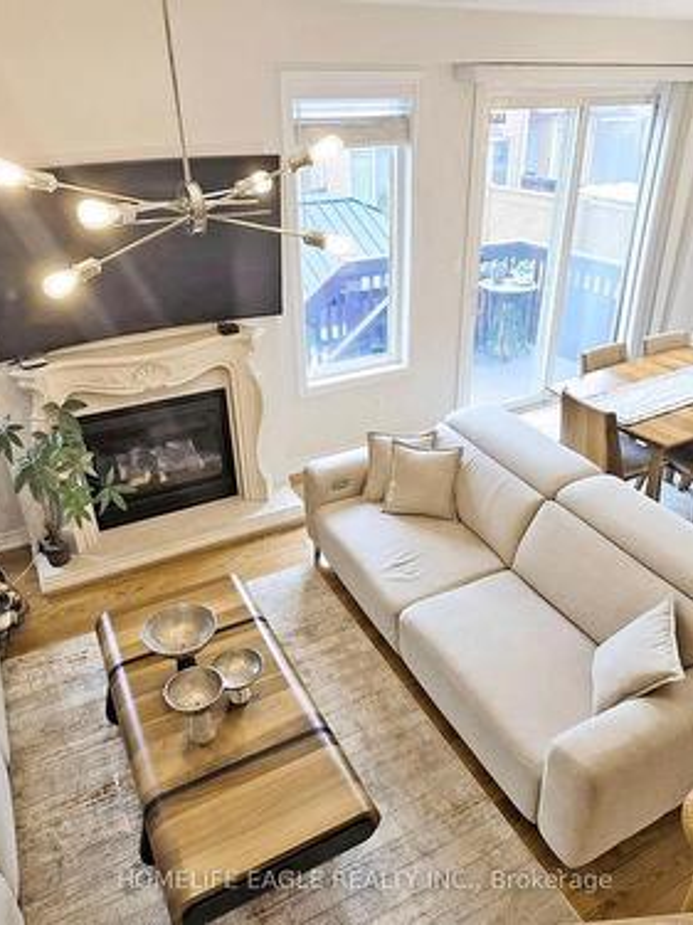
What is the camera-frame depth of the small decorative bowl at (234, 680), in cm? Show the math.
Opposite edges: (238, 648), (238, 706)
Physical span across the view ≈ 20.0 cm
Apparent span = 706 − 648 = 58 px
Focal length ≈ 660 px
Distance = focal length × physical span ÷ apparent span = 660 × 20.0 ÷ 58 = 227.6 cm
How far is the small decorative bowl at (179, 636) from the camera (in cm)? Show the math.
Opposite edges: (199, 603), (161, 656)
Physical span across the view ≈ 23.3 cm
Apparent span = √((199 − 161)² + (656 − 603)²) = 65 px
Distance = focal length × physical span ÷ apparent span = 660 × 23.3 ÷ 65 = 236.6 cm
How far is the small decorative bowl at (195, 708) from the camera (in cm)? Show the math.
Opposite edges: (194, 665), (194, 745)
Physical span across the view ≈ 26.3 cm
Apparent span = 745 − 665 = 80 px
Distance = focal length × physical span ÷ apparent span = 660 × 26.3 ÷ 80 = 217.0 cm
